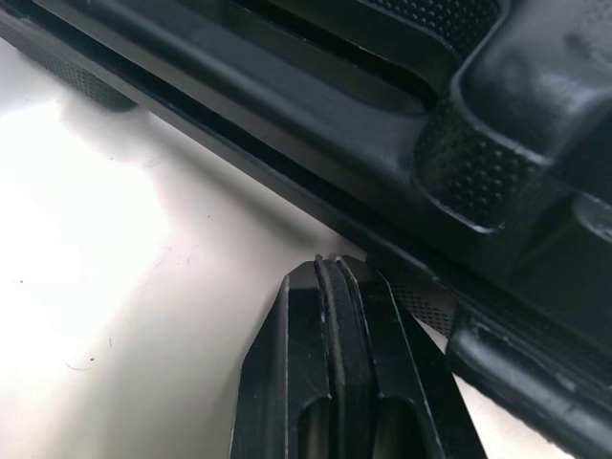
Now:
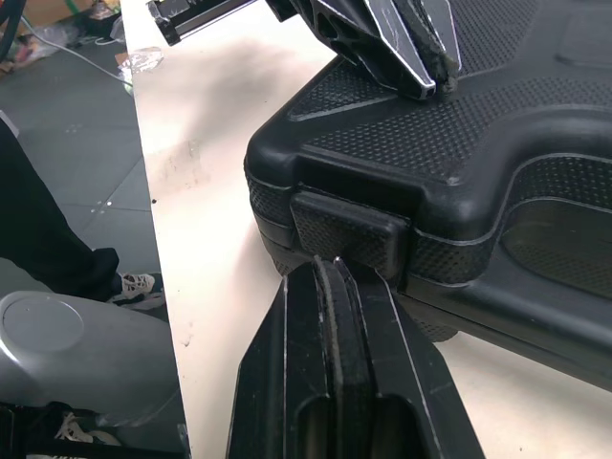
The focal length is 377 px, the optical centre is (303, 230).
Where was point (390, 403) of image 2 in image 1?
on the gripper
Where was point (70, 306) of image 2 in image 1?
out of view
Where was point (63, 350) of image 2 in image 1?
out of view
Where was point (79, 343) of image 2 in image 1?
out of view
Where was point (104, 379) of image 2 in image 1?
out of view
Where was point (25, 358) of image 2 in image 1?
out of view
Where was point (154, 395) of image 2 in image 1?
out of view
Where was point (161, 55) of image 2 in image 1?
out of view
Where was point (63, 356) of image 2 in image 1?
out of view
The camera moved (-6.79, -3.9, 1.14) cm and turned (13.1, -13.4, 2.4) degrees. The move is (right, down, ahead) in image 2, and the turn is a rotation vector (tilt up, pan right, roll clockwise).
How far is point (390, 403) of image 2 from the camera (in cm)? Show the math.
In image 1: it moves with the camera, so can't triangulate
Depth by eye ≈ 5.5 cm
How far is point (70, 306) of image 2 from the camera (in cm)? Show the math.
In image 1: out of view, so can't triangulate
Depth by eye ≈ 30.8 cm
